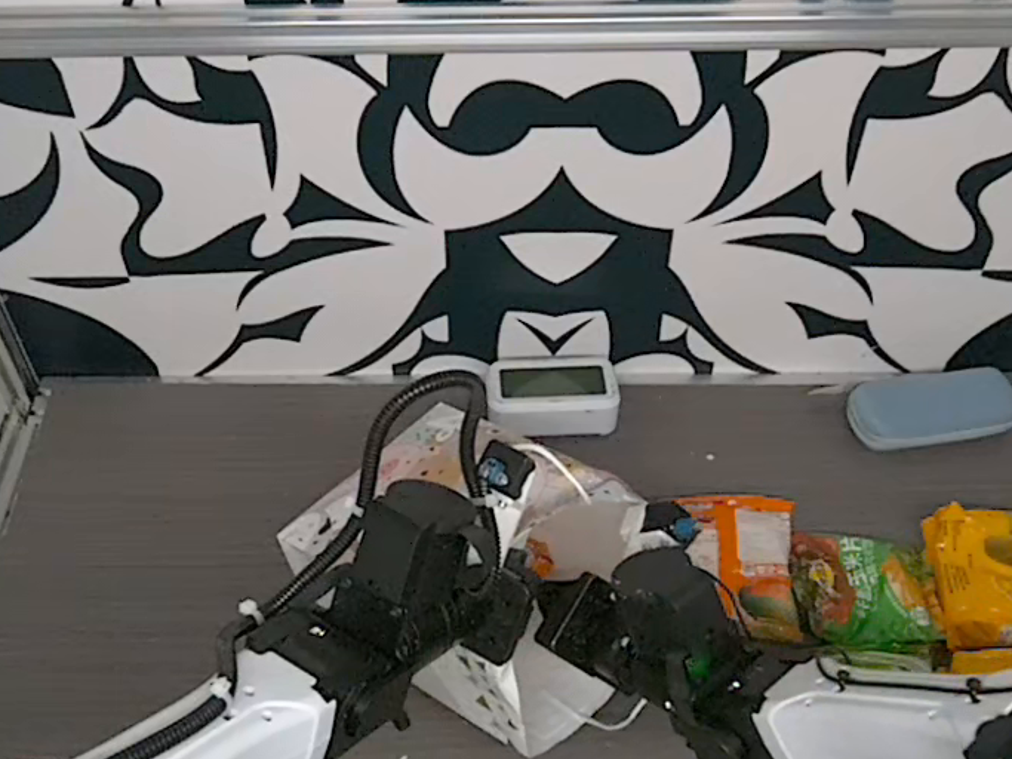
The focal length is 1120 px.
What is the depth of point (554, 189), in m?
1.11
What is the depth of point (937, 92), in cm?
102.8
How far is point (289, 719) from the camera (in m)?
0.58
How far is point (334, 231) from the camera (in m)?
1.14
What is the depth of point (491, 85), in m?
1.02
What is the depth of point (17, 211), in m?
1.11
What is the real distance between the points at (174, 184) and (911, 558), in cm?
79.3
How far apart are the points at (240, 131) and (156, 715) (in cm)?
67.8
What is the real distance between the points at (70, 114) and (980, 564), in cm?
92.6
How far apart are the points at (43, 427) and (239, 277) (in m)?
0.27
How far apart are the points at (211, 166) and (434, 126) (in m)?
0.22
